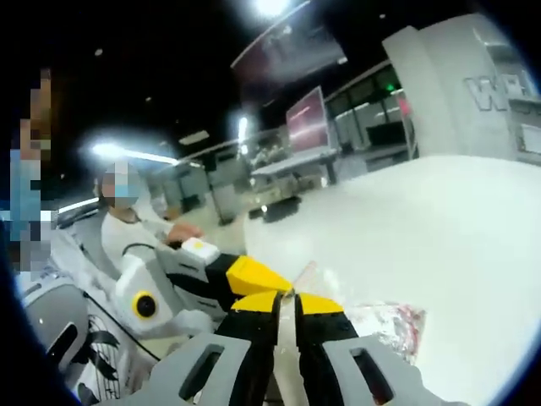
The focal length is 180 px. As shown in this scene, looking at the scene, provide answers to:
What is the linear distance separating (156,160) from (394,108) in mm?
5736

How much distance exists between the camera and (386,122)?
293.0 cm

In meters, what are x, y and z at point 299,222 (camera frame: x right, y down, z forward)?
(0.038, 0.025, 0.391)

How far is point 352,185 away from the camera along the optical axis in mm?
570

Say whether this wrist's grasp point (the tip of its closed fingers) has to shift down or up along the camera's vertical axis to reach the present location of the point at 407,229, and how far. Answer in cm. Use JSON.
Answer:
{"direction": "up", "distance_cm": 2.6}

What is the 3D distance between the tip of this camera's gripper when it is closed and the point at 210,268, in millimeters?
66

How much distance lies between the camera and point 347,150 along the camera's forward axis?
237.9 centimetres

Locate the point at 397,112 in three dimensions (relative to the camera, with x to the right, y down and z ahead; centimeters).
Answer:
(225.7, -191.1, 258.1)

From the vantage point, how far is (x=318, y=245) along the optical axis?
0.272 meters

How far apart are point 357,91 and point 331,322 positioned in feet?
14.721

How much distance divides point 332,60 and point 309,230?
558 millimetres

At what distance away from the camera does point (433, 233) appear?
0.189 meters

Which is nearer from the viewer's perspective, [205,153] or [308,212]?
[308,212]

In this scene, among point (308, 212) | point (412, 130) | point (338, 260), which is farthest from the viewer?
point (412, 130)

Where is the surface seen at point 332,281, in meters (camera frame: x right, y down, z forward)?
(0.057, 0.080, 0.186)

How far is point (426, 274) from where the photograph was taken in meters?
0.135

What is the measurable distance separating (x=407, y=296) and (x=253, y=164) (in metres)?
4.750

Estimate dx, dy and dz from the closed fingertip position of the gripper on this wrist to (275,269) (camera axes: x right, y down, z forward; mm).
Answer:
(-21, 27, 113)

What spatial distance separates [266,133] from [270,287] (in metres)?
4.650

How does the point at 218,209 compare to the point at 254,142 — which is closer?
the point at 218,209

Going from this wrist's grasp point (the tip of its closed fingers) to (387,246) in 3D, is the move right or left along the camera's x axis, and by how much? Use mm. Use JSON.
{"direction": "right", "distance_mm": 131}

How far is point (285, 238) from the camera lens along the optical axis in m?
0.329

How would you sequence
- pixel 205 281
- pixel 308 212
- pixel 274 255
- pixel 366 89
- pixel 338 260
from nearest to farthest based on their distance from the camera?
pixel 205 281, pixel 338 260, pixel 274 255, pixel 308 212, pixel 366 89

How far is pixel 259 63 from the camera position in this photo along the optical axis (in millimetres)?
621

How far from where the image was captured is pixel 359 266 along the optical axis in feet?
0.635

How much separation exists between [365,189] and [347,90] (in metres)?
4.231

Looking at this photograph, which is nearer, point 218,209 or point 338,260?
point 338,260
